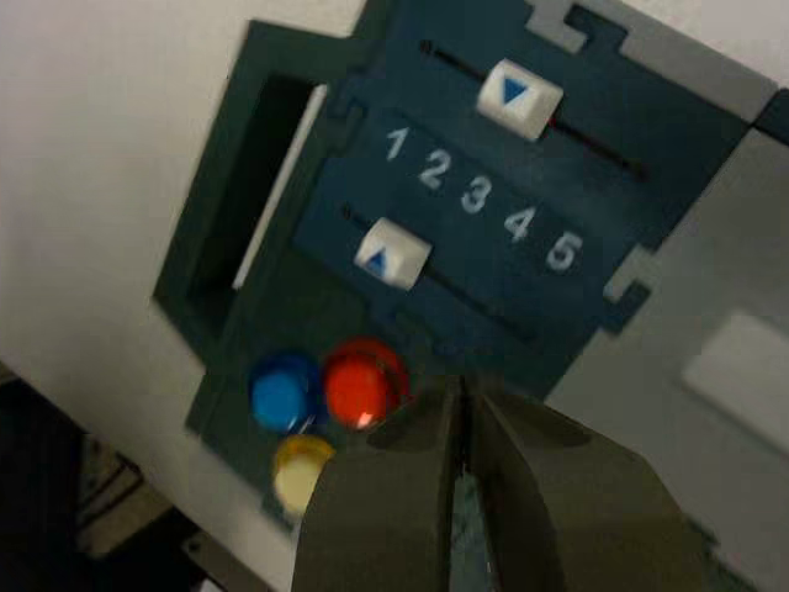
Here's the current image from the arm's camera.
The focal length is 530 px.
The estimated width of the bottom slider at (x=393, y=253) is 2.0 cm.
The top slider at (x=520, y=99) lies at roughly 12.9 cm from the camera.
